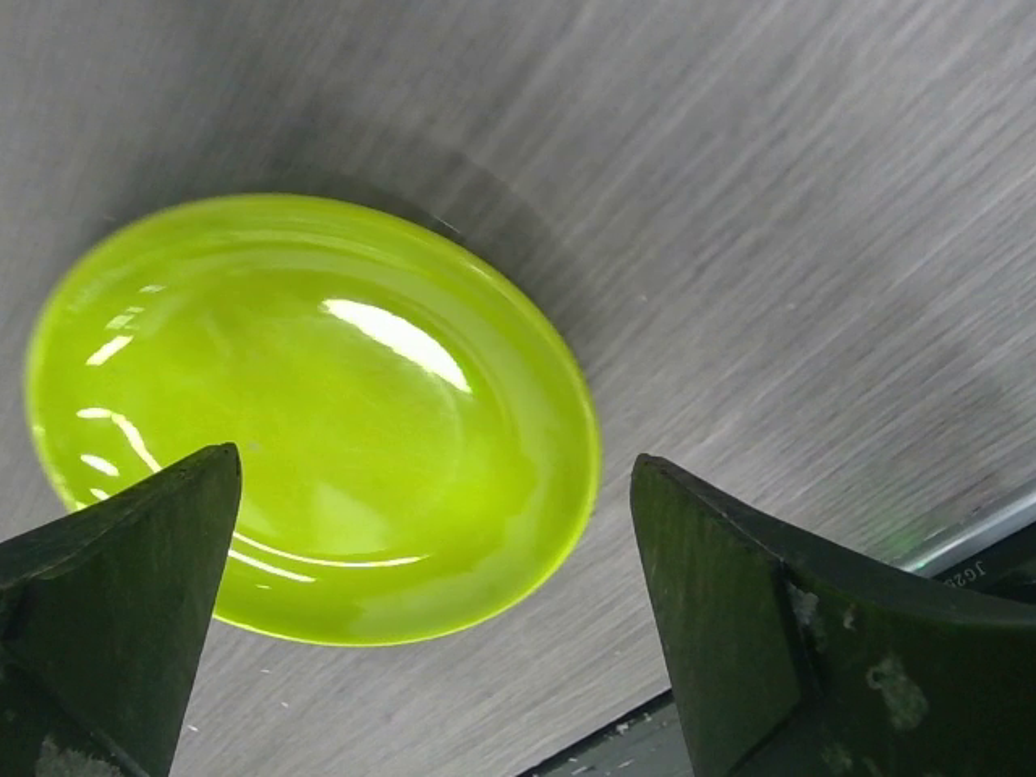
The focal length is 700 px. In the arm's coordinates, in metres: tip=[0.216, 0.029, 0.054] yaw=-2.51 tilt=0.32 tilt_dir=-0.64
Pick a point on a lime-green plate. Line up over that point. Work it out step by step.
Lime-green plate: pixel (280, 324)
Going straight down, the gripper lands at: (448, 371)
Gap right in the image: about -0.043 m
Gap up in the image: about 0.013 m
Image right, in the arm's axes = (cos(yaw), sin(yaw)) = (cos(-2.51), sin(-2.51)) = (-0.807, -0.590)
Image up, in the arm's axes = (-sin(yaw), cos(yaw)) = (0.590, -0.807)
Move = gap right * image right + gap up * image up = -0.043 * (-0.807, -0.590) + 0.013 * (0.590, -0.807) = (0.042, 0.015) m
Goal = tip + move = (0.216, 0.029) + (0.042, 0.015) = (0.258, 0.044) m
Distance to move = sqrt(0.042^2 + 0.015^2) = 0.045 m
Already lined up (within 0.02 m)? 0.045 >= 0.02, so no
